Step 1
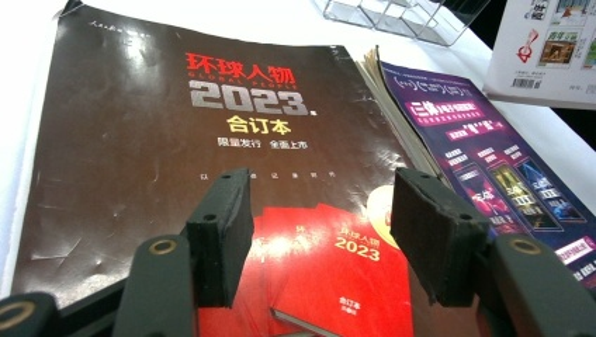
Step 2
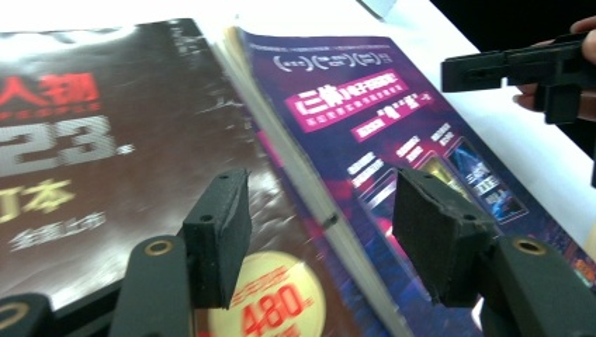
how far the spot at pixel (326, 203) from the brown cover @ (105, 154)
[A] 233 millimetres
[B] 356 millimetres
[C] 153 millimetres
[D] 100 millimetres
[D] 100 millimetres
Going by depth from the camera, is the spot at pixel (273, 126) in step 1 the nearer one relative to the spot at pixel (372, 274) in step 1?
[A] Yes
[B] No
[B] No
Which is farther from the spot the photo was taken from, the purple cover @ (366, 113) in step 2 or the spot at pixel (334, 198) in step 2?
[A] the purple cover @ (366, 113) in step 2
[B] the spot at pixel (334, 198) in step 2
[A] the purple cover @ (366, 113) in step 2
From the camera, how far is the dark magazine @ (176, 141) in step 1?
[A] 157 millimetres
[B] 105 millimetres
[A] 157 millimetres
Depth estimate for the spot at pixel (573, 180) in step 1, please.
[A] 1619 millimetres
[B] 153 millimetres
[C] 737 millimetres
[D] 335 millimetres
[D] 335 millimetres
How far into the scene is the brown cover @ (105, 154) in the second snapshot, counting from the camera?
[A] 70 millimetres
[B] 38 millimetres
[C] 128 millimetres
[C] 128 millimetres
